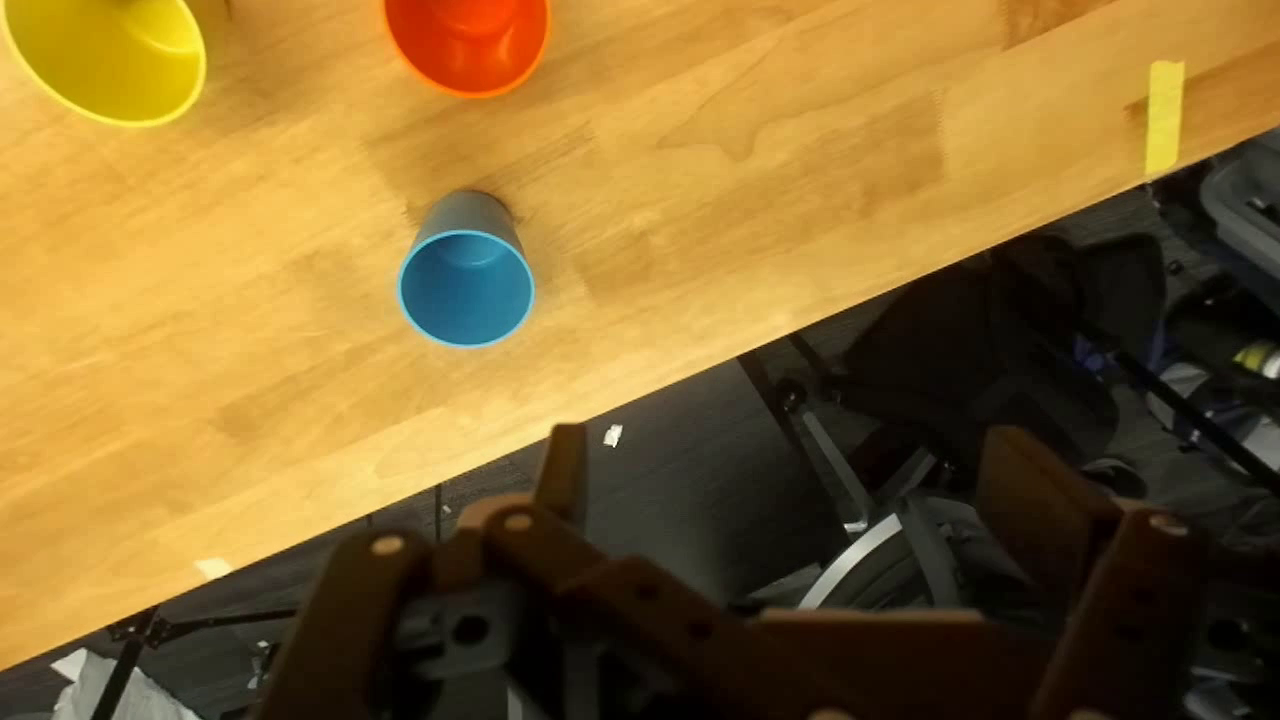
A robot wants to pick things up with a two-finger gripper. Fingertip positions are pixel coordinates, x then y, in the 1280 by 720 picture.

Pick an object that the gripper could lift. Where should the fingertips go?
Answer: [[389, 263], [543, 274]]

